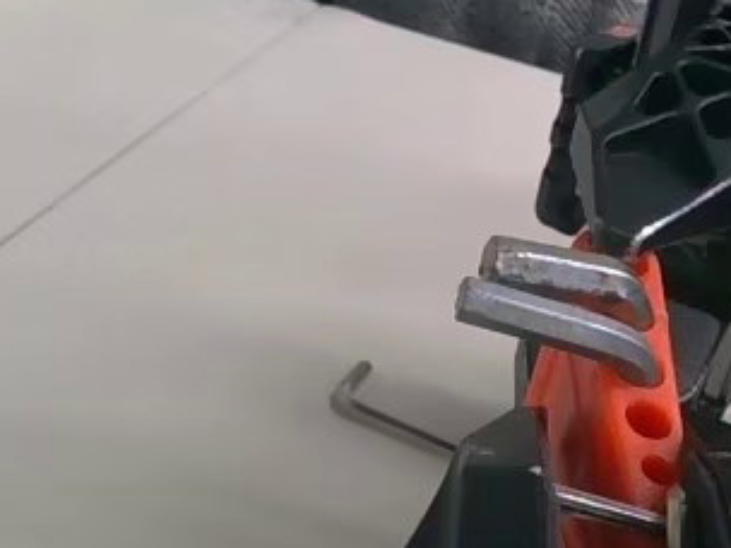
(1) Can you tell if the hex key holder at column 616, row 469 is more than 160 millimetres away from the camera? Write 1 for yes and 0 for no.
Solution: 0
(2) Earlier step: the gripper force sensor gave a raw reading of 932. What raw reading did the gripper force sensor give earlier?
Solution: A raw reading of 932.
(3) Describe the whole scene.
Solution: A dark gripper is on the right, next to an orange holder with two thick metal hex keys in it and some empty holes. A thinner L-shaped hex key sticks out to the left over a pale, smooth surface. A thin line crosses the surface at the upper left, and there is a dark, textured area along the top.
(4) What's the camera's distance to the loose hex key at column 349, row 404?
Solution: It's about 327 millimetres away.
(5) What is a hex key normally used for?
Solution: It is used to tighten or loosen screws and bolts that have a hexagonal socket.
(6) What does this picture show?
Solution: It shows a dark gripper beside an orange holder with hex keys, above a pale surface.
